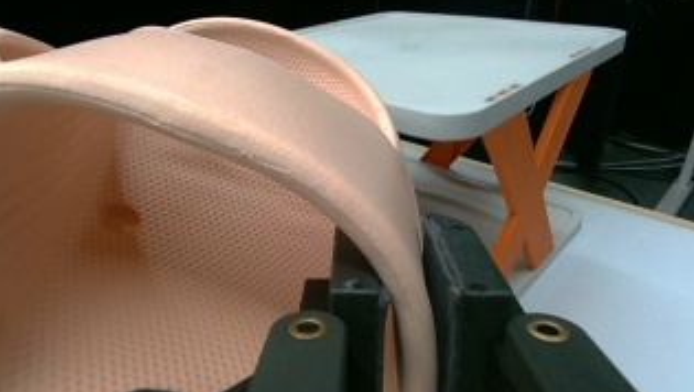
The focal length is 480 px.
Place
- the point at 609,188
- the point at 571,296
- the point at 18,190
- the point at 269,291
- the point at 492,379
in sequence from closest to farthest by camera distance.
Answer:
1. the point at 492,379
2. the point at 18,190
3. the point at 269,291
4. the point at 571,296
5. the point at 609,188

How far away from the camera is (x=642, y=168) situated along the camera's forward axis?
1.972m

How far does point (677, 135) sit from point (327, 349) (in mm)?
2432

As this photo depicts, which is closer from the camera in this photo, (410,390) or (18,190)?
(410,390)

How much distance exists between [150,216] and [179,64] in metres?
0.102

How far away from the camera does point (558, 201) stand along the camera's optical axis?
47.9 cm

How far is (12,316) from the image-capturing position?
0.414ft

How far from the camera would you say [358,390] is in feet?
0.246

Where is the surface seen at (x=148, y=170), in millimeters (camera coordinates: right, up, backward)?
(-70, 9, -171)

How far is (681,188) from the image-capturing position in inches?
68.85

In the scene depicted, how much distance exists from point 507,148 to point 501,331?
0.210 meters

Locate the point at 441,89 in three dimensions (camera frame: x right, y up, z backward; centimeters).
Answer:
(5.0, 5.6, -25.6)

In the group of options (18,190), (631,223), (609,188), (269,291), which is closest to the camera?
(18,190)

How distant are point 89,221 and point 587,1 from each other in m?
1.886

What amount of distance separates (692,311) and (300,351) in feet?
1.267

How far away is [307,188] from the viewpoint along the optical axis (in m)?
0.076

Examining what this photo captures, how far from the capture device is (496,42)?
359mm

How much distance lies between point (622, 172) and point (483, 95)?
2.042 meters

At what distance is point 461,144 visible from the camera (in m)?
0.520

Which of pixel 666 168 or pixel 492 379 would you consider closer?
pixel 492 379

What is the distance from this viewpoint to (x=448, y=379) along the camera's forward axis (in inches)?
3.02

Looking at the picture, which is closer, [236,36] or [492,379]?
[492,379]

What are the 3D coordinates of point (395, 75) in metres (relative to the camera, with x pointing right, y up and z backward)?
(0.029, 0.071, -0.286)
